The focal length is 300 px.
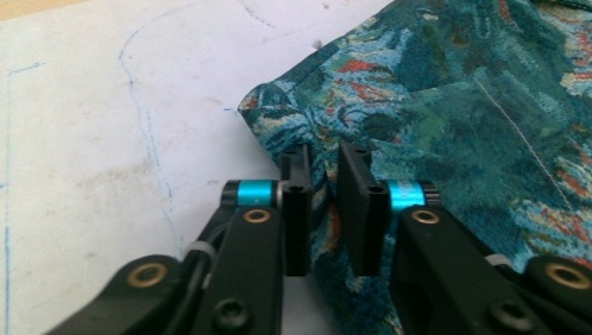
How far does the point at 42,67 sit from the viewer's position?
0.149m

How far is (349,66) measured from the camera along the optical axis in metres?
0.133

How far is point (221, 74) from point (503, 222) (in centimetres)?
13.2

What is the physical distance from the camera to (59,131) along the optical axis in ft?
0.423

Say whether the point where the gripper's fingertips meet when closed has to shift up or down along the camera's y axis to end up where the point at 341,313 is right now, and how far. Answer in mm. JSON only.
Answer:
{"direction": "down", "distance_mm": 36}

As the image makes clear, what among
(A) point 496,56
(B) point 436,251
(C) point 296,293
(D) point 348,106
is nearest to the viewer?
(B) point 436,251

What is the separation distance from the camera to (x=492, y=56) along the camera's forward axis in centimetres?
14.5

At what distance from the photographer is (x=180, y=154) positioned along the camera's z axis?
12.2 centimetres

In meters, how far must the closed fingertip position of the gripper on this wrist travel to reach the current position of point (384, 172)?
0.022

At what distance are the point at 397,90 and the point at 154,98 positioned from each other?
0.358ft

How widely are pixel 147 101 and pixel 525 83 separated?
173 mm

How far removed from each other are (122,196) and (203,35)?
94 millimetres

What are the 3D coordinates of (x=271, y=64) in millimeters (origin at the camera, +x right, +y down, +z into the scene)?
(-12, -50, 148)

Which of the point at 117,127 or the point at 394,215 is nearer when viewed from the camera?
the point at 394,215

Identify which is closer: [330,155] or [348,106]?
[330,155]

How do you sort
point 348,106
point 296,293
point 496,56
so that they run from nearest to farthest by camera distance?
point 296,293, point 348,106, point 496,56

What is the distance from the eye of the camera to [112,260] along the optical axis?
102mm

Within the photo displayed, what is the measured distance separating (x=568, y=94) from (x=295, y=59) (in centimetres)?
12.5

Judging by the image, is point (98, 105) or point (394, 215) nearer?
point (394, 215)

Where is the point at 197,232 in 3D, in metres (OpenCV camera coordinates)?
(-0.034, 0.023, 0.106)

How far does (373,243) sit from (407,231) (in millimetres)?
12

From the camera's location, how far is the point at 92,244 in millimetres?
104

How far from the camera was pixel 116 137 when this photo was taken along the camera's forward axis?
0.417 feet

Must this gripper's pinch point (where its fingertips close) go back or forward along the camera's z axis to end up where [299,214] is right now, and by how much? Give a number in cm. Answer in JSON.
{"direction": "back", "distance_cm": 3.5}

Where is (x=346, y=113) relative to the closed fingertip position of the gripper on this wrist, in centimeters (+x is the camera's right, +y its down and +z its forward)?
(1.0, -2.3, 0.8)

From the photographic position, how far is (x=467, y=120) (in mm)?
127

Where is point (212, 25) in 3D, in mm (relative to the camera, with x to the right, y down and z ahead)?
(-45, -77, 164)
